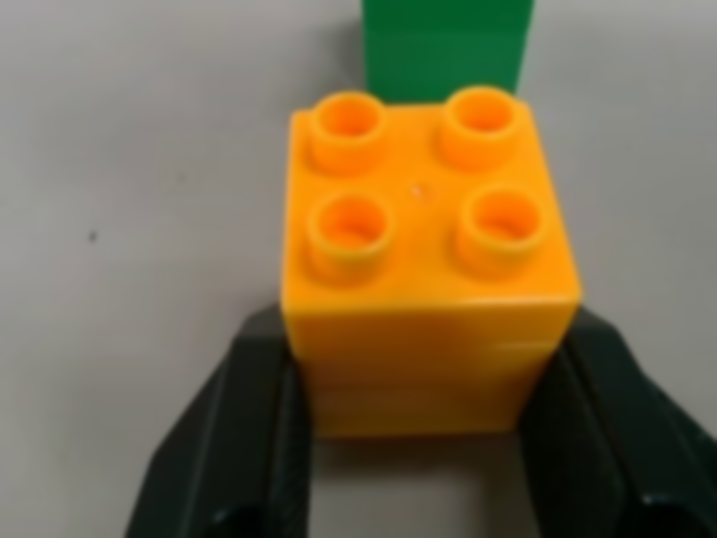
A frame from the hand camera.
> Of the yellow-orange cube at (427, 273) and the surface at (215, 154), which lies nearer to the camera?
the yellow-orange cube at (427, 273)
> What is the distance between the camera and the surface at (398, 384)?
around 79 mm
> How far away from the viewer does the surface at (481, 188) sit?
around 71 mm
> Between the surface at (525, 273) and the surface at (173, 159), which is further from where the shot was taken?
the surface at (173, 159)
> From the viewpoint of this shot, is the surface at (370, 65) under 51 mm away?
no
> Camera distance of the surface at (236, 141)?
around 127 mm
